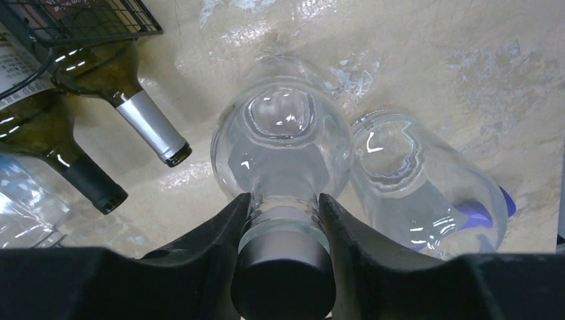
The z-distance from the camera to the spot at (315, 213) is 0.12 m.
The range offset of the spot at (455, 119) beyond the spot at (49, 41) is 0.12 m.
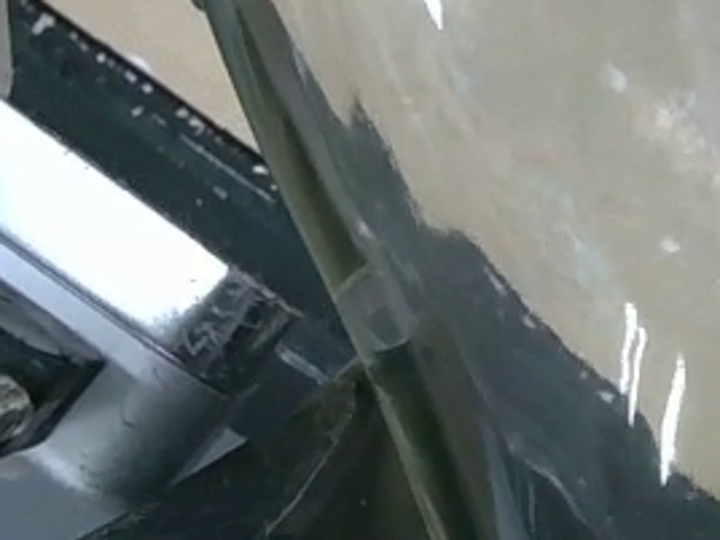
The z-distance from the camera to the spot at (200, 162) is 0.51 m.
The range offset of the spot at (299, 256) beyond the spot at (253, 527) is 0.42 m.
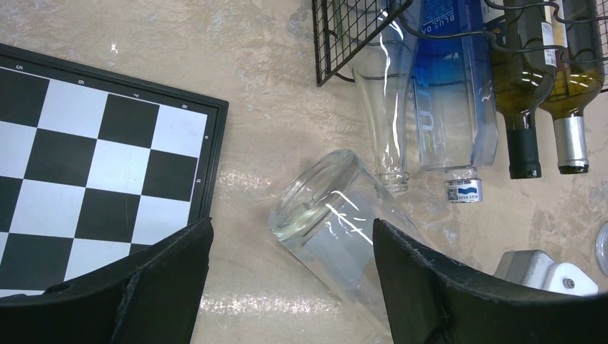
The z-distance from the camera to the spot at (527, 43) is 0.32 m.
The range offset of the spot at (381, 99) beyond the spot at (358, 262) is 0.05 m.
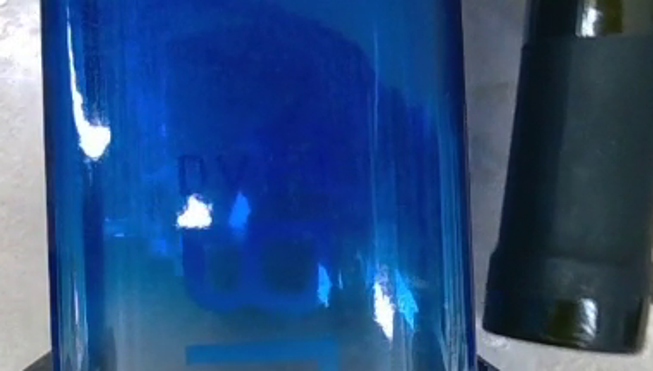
The z-distance from the camera to the spot at (30, 19) is 0.20 m.
